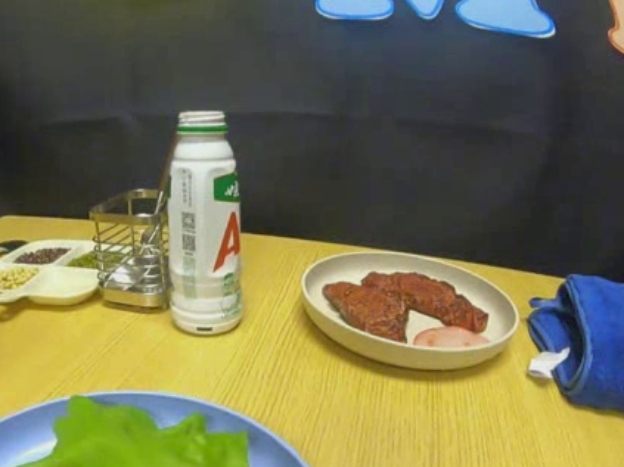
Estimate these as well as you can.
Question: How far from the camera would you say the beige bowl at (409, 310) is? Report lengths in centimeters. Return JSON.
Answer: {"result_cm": 45.6}

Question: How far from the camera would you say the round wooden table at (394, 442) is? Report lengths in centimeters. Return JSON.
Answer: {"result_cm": 27.4}

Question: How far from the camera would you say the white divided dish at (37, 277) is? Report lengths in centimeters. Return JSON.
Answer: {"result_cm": 43.3}

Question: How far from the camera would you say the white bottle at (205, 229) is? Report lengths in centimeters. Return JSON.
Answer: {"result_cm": 36.7}

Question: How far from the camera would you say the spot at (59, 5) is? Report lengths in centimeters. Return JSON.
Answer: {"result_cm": 63.8}

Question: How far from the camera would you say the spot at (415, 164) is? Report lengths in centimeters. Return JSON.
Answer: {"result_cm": 68.5}

